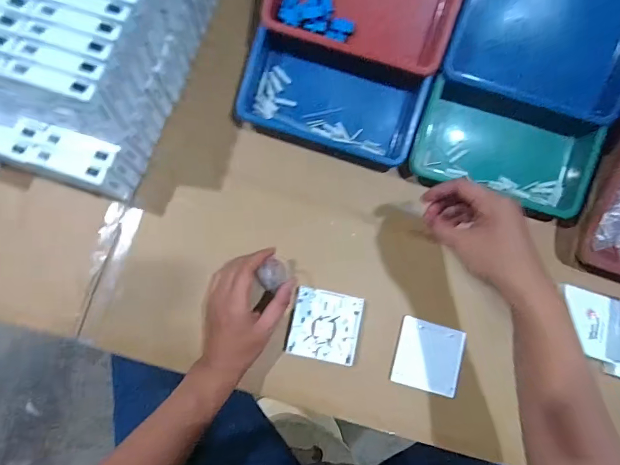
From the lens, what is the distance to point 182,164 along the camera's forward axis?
0.530 meters

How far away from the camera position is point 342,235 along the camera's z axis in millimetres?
529

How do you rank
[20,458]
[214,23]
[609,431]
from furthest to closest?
[20,458], [214,23], [609,431]

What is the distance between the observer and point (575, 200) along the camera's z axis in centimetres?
53.0

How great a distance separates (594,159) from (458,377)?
1.125 ft

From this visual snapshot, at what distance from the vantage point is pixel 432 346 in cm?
51.1

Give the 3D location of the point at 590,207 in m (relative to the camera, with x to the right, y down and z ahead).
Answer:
(0.390, -0.034, 0.532)

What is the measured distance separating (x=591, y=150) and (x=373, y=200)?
29.7cm

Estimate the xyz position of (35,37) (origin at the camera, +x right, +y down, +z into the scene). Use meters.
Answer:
(-0.263, -0.188, 0.367)

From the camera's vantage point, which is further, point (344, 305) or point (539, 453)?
point (344, 305)

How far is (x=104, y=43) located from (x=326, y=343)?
0.417m

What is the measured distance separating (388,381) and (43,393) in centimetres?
112.9

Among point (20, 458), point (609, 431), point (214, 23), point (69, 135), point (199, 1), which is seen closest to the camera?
point (609, 431)

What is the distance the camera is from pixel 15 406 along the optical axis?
1138 mm

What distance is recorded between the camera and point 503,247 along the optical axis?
0.369 metres

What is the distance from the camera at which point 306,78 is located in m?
0.539

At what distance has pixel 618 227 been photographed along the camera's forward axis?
0.515 meters

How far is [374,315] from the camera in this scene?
0.523m

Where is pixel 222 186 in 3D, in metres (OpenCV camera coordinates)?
(-0.122, -0.063, 0.530)

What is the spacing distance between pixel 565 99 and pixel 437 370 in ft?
1.327

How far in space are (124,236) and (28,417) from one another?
3.319 ft

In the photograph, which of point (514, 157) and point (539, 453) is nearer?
point (539, 453)

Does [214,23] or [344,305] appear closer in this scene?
[344,305]
